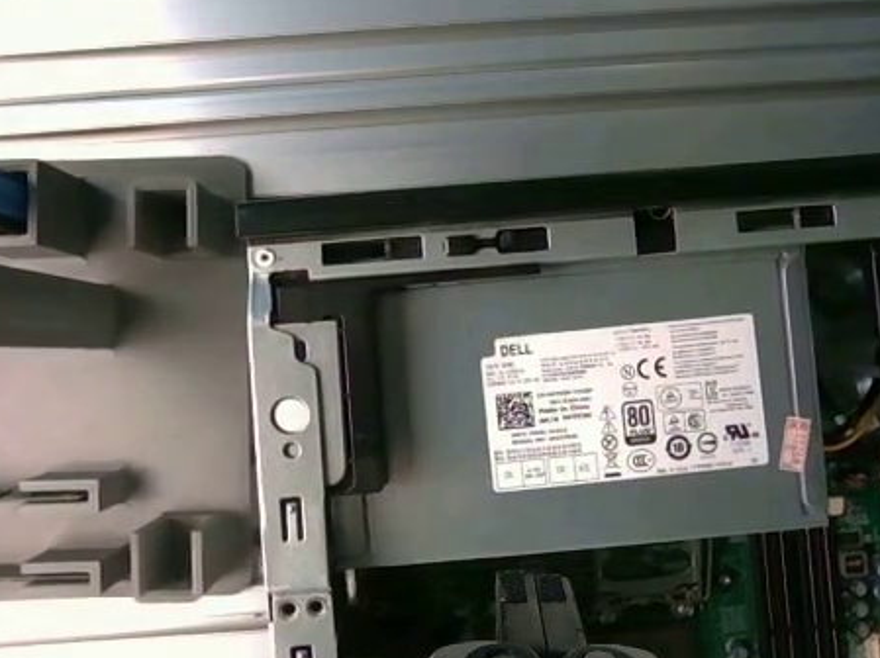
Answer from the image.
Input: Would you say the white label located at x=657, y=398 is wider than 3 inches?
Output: Nope.
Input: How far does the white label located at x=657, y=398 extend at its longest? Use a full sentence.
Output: The real-world length of the white label located at x=657, y=398 comes to approximately 3.0 inches.
